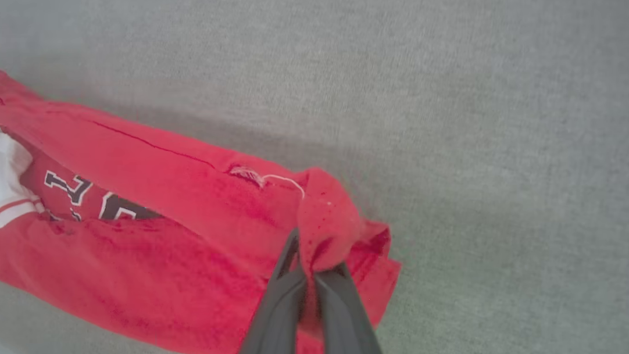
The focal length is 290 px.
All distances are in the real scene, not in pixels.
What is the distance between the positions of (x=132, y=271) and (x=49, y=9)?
35.4 cm

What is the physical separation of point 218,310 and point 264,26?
22.0 cm

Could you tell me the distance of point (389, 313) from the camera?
0.17m

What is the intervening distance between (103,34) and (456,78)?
332 mm

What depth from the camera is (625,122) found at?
0.568 ft

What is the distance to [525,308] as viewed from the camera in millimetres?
161

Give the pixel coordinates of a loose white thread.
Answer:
(280, 179)

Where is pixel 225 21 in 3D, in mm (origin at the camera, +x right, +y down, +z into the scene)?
(-78, -135, 248)

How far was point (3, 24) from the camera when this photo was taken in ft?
1.13

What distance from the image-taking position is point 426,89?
198mm

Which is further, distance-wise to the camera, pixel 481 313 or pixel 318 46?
pixel 318 46

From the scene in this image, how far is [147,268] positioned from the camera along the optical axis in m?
0.19

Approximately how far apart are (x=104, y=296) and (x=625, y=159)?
0.35 meters

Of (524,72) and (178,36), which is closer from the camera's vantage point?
(524,72)

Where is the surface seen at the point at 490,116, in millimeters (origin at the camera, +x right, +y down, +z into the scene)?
(112, -38, 186)

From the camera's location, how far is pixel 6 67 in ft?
1.02

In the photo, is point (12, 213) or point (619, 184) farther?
point (12, 213)

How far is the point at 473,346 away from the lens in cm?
16.3
